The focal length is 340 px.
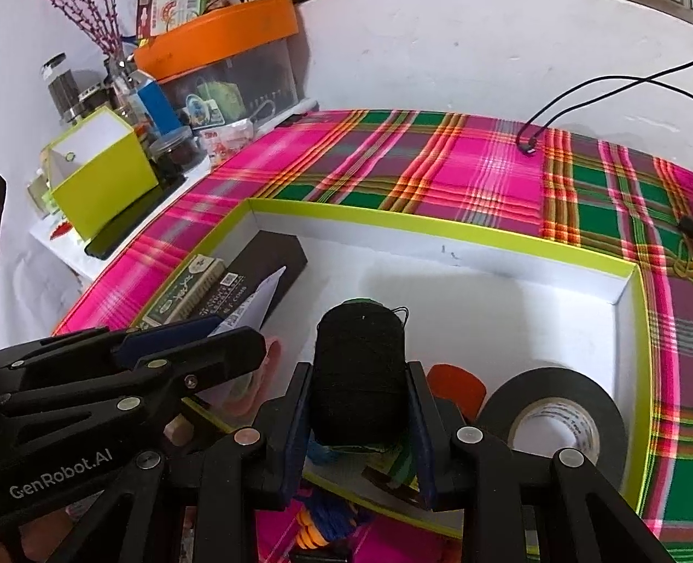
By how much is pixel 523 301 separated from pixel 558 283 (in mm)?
26

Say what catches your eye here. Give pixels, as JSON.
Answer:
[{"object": "cable", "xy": [646, 80]}]

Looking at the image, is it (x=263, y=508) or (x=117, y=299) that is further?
(x=117, y=299)

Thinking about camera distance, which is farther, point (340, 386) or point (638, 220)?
point (638, 220)

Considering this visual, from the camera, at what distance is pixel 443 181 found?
0.278m

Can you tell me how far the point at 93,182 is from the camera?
34.2 centimetres

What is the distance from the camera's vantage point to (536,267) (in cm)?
17.4

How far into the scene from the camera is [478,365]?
158 mm

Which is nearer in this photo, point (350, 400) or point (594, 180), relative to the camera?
point (350, 400)

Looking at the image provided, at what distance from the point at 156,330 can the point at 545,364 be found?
7.48 inches

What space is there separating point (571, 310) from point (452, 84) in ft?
1.457

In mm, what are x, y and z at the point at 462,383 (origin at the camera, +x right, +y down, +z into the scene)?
(46, 41, 124)

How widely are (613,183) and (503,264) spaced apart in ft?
0.620

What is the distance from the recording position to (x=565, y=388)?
0.119 m

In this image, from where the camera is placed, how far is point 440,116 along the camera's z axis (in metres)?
0.390

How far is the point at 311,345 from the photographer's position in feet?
0.618

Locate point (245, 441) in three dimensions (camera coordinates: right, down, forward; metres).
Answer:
(-0.026, 0.040, 0.075)

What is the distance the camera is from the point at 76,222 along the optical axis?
34.7cm
